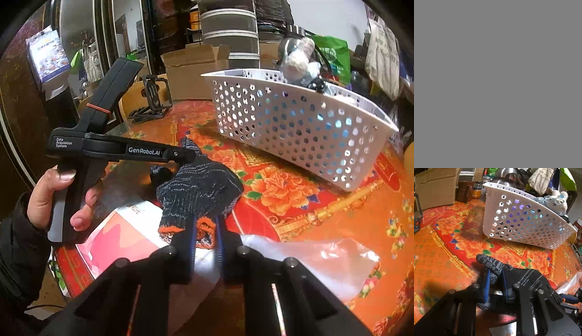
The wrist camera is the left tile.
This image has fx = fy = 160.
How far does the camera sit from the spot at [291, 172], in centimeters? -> The depth of the spot at [291, 172] is 21.2 cm.
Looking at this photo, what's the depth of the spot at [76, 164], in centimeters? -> In this image, the depth of the spot at [76, 164] is roughly 11.4 cm.
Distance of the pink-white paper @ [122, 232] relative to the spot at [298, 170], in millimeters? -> The estimated distance from the pink-white paper @ [122, 232] to the spot at [298, 170] is 248 mm.
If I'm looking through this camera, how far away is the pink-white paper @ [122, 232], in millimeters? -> The distance between the lens and the pink-white paper @ [122, 232] is 141 mm.
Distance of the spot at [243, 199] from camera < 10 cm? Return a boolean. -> false
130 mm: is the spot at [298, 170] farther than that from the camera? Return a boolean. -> true
